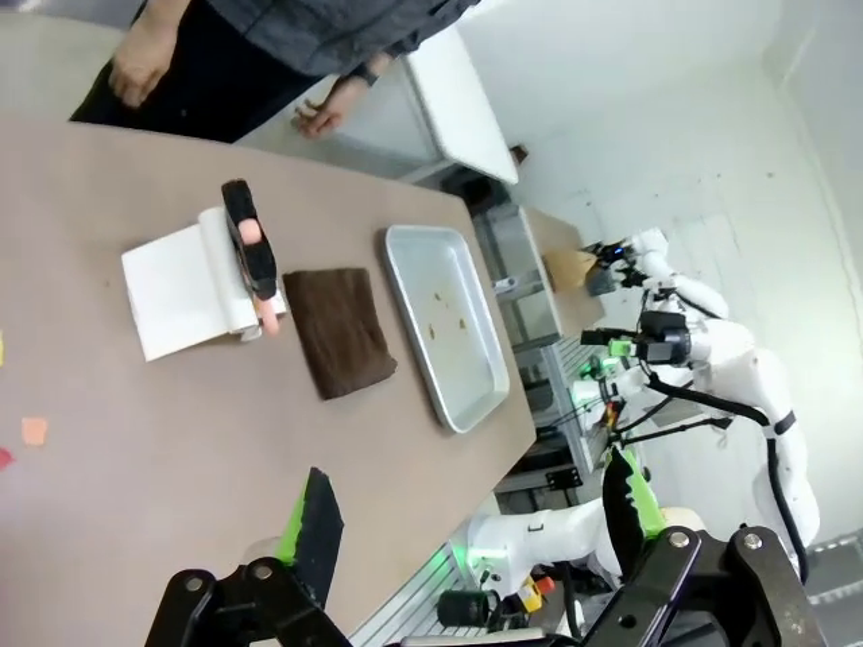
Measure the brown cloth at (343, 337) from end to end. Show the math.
Actual span ≈ 16.0 cm
Edges: (323, 271), (359, 388)
Span in the image = √((359 - 323)² + (388 - 271)²) = 122 px
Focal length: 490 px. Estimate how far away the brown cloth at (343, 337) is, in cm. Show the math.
Depth = focal length × actual span / span in the image = 490 × 16.0 / 122 = 64.3 cm
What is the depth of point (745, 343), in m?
0.703
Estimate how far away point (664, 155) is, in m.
3.597
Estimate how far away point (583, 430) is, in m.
2.174
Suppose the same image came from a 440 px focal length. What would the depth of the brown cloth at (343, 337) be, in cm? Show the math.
Depth = focal length × actual span / span in the image = 440 × 16.0 / 122 = 57.7 cm
